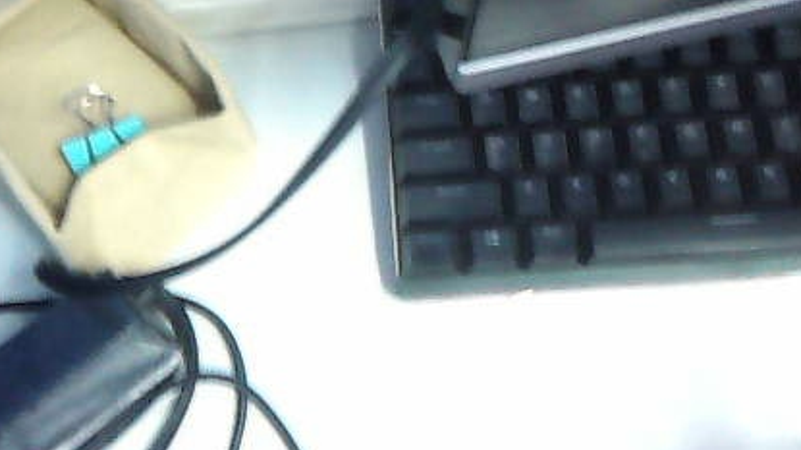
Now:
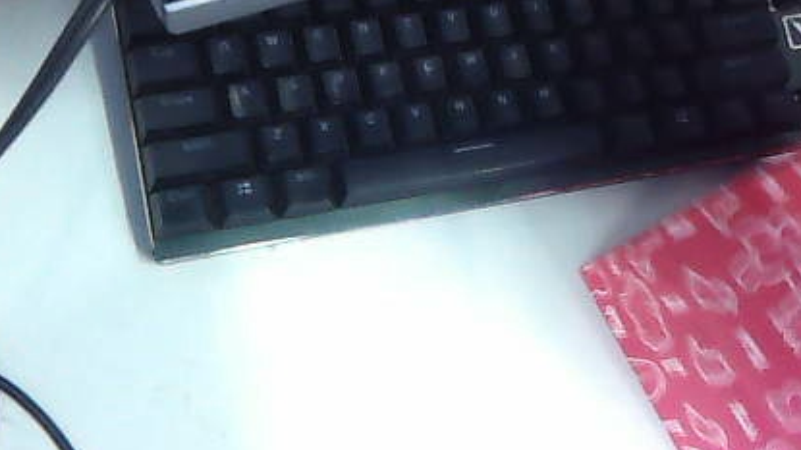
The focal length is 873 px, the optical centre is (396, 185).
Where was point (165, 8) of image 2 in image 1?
[458, 66]
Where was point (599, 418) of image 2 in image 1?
out of view
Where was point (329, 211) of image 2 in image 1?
[573, 269]
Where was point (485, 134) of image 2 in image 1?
[746, 207]
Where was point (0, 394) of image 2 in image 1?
[251, 406]
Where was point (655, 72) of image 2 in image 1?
out of view
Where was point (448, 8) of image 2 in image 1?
[718, 73]
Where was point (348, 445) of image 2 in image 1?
out of view
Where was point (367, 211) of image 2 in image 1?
[613, 273]
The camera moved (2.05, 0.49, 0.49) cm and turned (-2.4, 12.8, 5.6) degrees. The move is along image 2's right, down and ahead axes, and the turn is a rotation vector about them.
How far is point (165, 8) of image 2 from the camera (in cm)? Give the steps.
Same point in image 1: (458, 66)
Lens distortion: small
With the camera's turn undone = (458, 66) rotated by (2.4, -12.8, -5.6) degrees = (248, 31)
Parallax in x = 248 - 165 = 83 px
Pixels from centre = 248 - 396 = -148 px
Depth = (focal length · move right - pixels from centre · move ahead) / parallax = (873 · 2.05 - (-148) · 0.49) / 83 = (1789.65 - (-72.52)) / 83 = 1862.17 / 83 = 22.4 cm
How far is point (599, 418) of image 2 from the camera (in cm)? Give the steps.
Same point in image 1: out of view, so can't triangulate
Depth by eye ≈ 37.5 cm
